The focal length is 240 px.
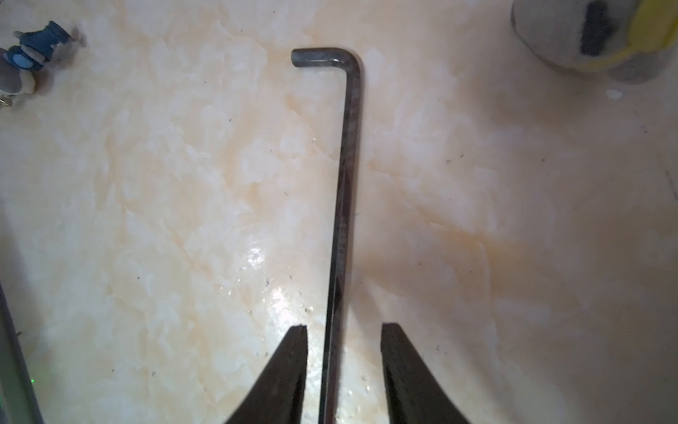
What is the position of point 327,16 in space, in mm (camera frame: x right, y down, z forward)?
(-8, -110, 145)

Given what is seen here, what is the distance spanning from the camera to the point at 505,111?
0.123 meters

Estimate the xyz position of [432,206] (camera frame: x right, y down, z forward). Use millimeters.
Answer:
(48, -1, 125)

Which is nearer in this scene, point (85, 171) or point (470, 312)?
point (470, 312)

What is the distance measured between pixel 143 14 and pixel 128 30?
0.016 meters

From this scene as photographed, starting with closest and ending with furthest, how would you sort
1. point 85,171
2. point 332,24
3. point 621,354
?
point 621,354 → point 332,24 → point 85,171

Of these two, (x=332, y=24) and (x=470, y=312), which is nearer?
(x=470, y=312)

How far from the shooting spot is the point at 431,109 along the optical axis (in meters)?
0.129

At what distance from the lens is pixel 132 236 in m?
0.159

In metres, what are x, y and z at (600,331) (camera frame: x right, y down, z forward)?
(0.119, 0.052, 0.108)

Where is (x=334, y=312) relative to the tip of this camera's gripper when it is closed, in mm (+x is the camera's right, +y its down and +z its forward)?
(-3, 1, 33)

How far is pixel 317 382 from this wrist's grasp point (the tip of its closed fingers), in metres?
0.052

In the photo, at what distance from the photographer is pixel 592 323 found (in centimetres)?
10.9

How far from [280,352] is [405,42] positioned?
0.155 metres

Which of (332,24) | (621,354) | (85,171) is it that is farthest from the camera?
(85,171)

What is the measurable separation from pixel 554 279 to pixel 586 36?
0.097 m

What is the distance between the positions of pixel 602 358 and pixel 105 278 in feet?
0.929

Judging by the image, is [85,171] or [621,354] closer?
[621,354]

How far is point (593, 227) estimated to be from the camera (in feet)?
0.367

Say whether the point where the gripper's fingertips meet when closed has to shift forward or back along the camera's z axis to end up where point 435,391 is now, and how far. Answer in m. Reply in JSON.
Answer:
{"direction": "back", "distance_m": 0.031}

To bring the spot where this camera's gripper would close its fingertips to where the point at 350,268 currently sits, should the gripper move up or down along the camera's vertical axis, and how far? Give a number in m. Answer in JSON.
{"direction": "up", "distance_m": 0.021}

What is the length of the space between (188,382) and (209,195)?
107 millimetres

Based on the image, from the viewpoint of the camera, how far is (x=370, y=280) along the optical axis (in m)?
0.128

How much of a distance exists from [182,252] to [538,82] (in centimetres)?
22.1

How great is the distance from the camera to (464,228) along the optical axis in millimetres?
122

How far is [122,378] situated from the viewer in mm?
152

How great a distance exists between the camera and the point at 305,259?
13.6 cm
